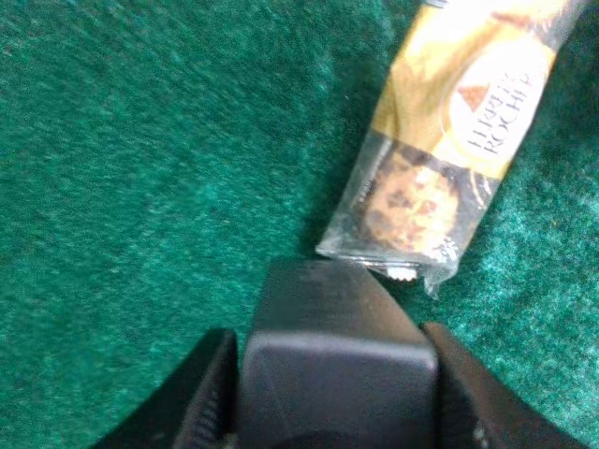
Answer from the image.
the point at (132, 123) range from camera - 20.6 centimeters
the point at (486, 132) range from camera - 18.0 centimeters
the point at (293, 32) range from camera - 19.7 centimeters
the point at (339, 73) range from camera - 20.2 centimeters
